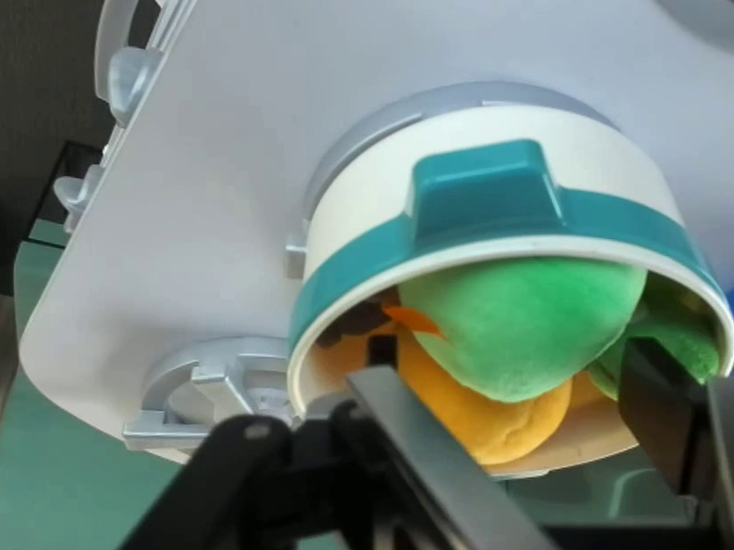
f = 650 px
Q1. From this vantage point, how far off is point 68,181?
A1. 319mm, roughly.

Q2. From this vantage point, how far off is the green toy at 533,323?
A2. 155mm, roughly.

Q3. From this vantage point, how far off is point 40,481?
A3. 1706mm, roughly.

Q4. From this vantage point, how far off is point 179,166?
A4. 233mm, roughly.

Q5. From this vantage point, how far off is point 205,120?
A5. 218mm, roughly.

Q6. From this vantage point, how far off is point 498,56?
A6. 198mm, roughly.

